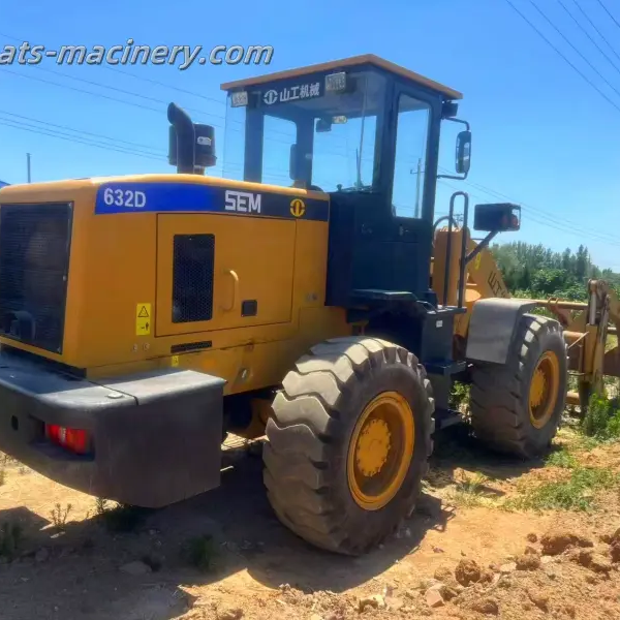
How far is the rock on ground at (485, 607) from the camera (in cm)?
336.7
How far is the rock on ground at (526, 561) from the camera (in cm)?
380.1
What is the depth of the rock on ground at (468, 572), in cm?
374.4
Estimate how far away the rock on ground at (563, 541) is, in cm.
406.2
